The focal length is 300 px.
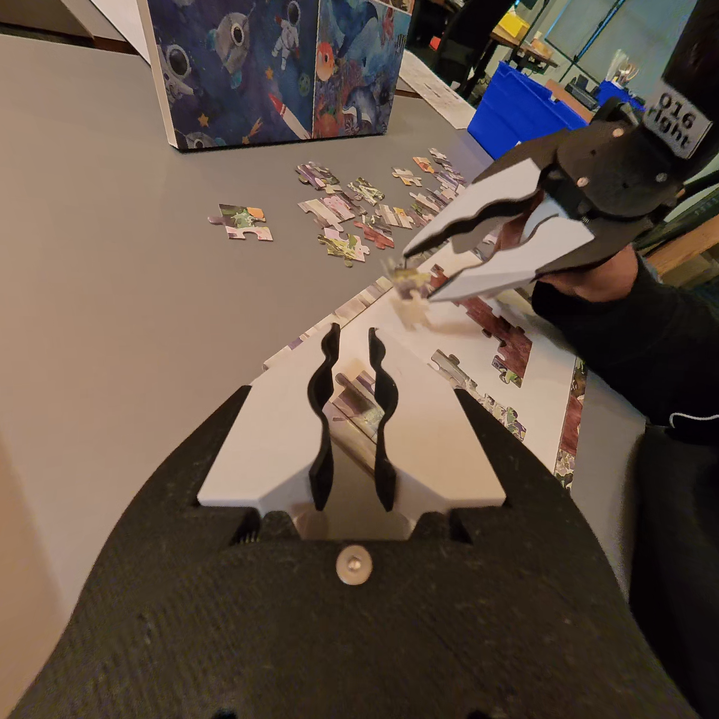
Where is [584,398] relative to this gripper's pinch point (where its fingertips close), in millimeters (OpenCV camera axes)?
(217, 52, 139)

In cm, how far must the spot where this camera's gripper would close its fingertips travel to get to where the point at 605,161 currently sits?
19.0

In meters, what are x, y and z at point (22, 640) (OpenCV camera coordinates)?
(-0.105, 0.087, 0.094)

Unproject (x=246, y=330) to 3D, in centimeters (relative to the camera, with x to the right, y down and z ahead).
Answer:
(-6.8, -1.7, 18.0)

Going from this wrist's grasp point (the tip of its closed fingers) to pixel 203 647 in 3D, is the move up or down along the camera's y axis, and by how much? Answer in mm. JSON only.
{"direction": "down", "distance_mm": 54}

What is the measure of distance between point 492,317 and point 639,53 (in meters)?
6.675

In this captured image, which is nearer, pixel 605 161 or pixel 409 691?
pixel 409 691

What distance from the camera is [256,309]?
19.0 centimetres

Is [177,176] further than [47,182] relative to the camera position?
Yes

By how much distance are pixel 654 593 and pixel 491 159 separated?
648 millimetres

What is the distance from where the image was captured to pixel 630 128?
0.621 ft

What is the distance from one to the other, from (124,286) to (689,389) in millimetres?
450

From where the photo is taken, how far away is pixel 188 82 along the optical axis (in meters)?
0.212

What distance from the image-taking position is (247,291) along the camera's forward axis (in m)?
0.195

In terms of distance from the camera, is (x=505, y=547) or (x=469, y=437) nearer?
(x=505, y=547)

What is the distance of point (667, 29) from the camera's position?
390.7 centimetres

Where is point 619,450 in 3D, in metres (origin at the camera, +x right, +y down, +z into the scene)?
(0.236, 0.083, 0.273)

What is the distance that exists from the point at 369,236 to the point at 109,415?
0.776 feet

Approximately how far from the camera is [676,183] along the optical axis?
18.0 centimetres

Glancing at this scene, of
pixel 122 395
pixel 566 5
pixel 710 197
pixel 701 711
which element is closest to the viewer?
pixel 122 395

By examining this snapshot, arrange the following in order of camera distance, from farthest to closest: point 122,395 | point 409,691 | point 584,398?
point 584,398, point 122,395, point 409,691

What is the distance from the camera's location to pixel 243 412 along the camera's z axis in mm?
86

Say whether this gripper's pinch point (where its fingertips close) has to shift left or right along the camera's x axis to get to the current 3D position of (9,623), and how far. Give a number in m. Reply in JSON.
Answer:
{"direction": "left", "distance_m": 0.110}

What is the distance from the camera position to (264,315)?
0.191 meters

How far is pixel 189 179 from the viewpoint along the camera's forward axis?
0.731ft

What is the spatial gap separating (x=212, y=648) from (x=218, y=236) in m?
0.221

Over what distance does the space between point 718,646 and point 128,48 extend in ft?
1.990
